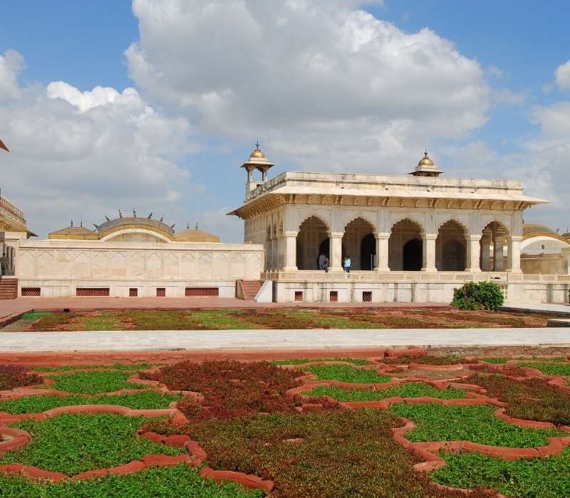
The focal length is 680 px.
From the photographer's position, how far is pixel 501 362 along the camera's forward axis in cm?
1026

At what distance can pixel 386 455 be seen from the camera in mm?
5207

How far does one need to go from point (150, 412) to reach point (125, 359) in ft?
10.7

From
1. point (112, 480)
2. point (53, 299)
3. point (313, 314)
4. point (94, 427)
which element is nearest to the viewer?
point (112, 480)

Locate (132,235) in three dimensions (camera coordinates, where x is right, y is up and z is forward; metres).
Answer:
(-8.36, 0.72, 37.22)

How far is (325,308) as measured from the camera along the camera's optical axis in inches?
915

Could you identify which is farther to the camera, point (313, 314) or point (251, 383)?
point (313, 314)

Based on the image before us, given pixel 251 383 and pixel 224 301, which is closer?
pixel 251 383

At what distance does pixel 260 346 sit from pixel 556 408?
4754 millimetres

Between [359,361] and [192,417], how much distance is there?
3.91 m

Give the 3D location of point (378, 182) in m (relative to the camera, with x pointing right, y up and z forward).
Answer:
(4.37, 3.11, 31.58)

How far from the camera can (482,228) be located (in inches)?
1289

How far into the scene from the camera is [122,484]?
4539 millimetres

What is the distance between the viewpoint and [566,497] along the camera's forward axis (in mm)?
4441

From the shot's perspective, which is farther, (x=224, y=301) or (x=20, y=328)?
(x=224, y=301)

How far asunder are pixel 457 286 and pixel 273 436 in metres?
25.5

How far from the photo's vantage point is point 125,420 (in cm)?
626

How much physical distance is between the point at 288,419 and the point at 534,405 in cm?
262

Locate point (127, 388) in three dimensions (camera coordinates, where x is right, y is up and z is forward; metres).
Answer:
(-1.79, -1.59, 7.70)

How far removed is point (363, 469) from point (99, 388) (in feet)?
12.7

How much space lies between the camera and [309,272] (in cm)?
2875

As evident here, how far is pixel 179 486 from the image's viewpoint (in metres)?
4.54

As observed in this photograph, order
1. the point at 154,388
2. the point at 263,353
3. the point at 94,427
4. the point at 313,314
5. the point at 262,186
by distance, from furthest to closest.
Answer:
the point at 262,186 → the point at 313,314 → the point at 263,353 → the point at 154,388 → the point at 94,427
